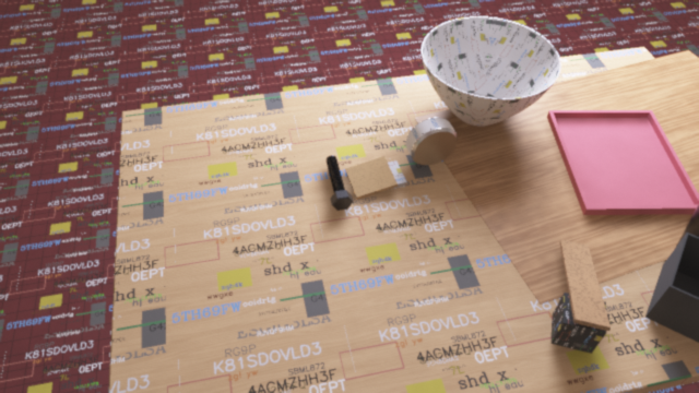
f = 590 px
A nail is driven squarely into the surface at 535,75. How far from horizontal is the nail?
30 deg.
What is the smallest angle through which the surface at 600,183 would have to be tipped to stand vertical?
90 deg.
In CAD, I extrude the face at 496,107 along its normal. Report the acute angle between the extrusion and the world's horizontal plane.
21 deg.
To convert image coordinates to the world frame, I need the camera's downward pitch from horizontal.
49 deg.
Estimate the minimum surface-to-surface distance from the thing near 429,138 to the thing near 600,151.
19.6 centimeters.
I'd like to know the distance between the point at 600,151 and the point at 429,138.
32.9 centimeters.
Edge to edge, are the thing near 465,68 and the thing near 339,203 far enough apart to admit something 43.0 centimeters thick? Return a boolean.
False
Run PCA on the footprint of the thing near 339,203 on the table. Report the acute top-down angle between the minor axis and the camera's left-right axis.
13 deg.
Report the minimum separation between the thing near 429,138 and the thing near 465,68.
3.3 centimeters.
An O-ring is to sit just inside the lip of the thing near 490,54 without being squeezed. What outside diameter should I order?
23.9 centimeters.
